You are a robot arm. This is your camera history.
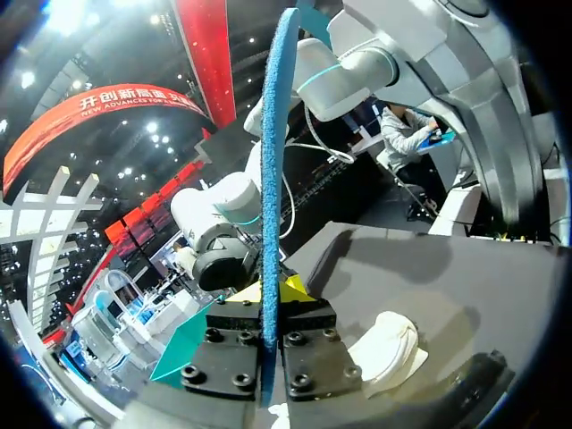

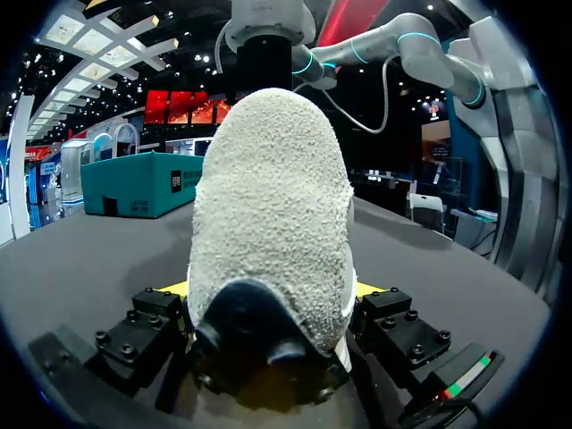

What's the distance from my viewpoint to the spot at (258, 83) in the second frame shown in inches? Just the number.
7.1
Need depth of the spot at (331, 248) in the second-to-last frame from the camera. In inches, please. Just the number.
29.7
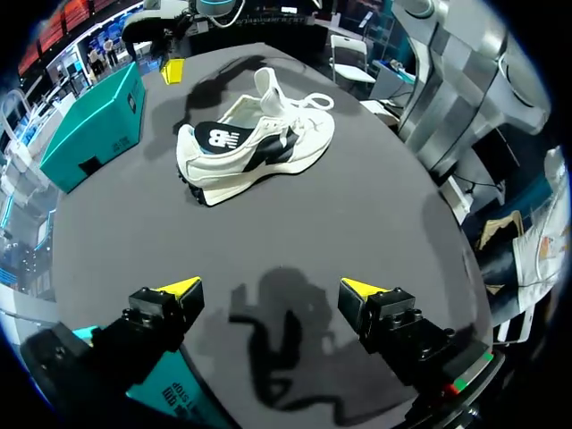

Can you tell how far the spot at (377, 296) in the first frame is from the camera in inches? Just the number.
14.3
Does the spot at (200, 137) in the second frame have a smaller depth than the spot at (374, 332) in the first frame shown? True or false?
False
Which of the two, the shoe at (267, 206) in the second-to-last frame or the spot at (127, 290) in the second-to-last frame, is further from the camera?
spot at (127, 290) in the second-to-last frame
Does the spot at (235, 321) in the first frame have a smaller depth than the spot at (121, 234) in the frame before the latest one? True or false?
True
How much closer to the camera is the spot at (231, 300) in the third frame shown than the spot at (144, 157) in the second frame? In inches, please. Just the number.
2.9
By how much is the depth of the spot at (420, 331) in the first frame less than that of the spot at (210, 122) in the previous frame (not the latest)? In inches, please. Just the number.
170.1
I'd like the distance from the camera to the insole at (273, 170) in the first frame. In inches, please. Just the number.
2.7
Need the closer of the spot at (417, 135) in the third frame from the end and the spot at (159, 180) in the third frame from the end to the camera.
spot at (417, 135) in the third frame from the end
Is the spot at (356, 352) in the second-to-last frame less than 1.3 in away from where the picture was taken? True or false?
False
